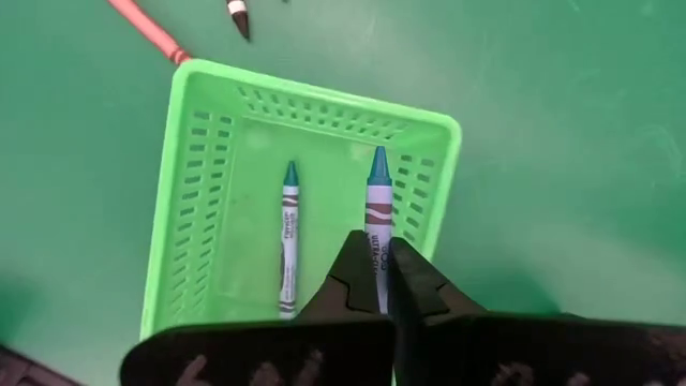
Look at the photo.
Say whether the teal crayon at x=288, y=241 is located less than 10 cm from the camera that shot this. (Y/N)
N

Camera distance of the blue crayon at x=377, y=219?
The blue crayon at x=377, y=219 sits 10.6 cm from the camera.

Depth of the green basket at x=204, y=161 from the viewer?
The green basket at x=204, y=161 lies at roughly 15.3 cm from the camera.

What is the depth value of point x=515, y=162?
The picture puts point x=515, y=162 at a depth of 19.7 cm.

